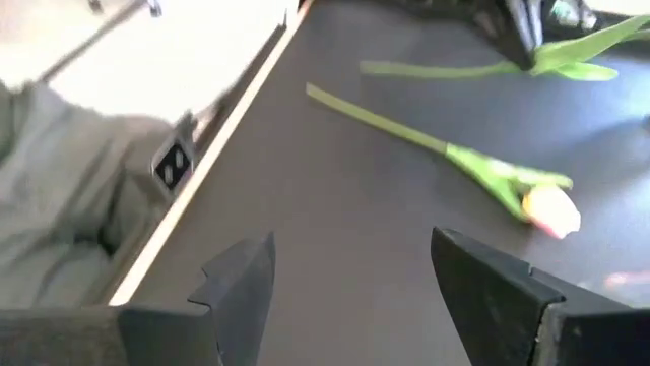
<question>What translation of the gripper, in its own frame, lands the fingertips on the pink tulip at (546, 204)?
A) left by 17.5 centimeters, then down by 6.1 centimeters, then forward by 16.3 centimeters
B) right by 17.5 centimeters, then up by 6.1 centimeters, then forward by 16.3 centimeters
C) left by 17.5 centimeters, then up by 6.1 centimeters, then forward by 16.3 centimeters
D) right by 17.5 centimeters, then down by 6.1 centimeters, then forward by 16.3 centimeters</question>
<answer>D</answer>
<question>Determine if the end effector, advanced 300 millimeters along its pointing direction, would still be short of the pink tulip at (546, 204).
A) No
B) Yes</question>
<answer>A</answer>
